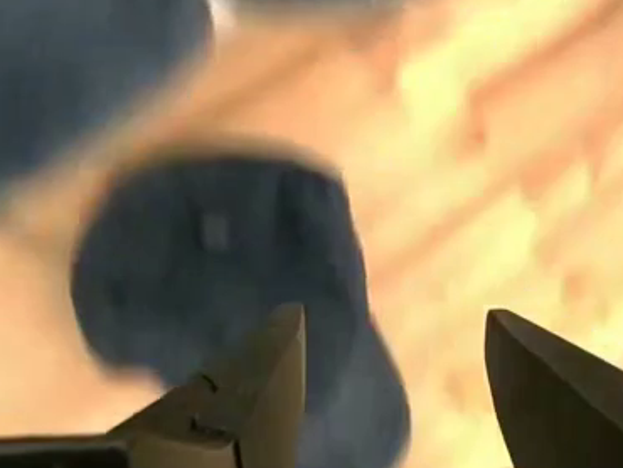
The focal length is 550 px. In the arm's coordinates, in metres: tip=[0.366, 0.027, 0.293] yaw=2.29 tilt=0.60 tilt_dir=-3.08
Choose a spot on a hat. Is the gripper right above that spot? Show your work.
Hat: pixel (223, 290)
Where the gripper would land: (212, 308)
Offset right in the picture ≈ 0.007 m
Offset up in the picture ≈ 0.013 m
Picture right, in the arm's axes = (cos(yaw), sin(yaw)) = (cos(2.29), sin(2.29)) = (-0.659, 0.752)
Picture up, in the arm's axes = (-sin(yaw), cos(yaw)) = (-0.752, -0.659)
Move = offset right × picture right + offset up × picture up = 0.007 × (-0.659, 0.752) + 0.013 × (-0.752, -0.659) = (-0.014, -0.003) m
New position = tip + move = (0.366, 0.027) + (-0.014, -0.003) = (0.352, 0.024) m
Length of the move = √((-0.014)² + (-0.003)²) = 0.014 m
Lined up (within 0.02 m)? 0.014 < 0.02, so yes
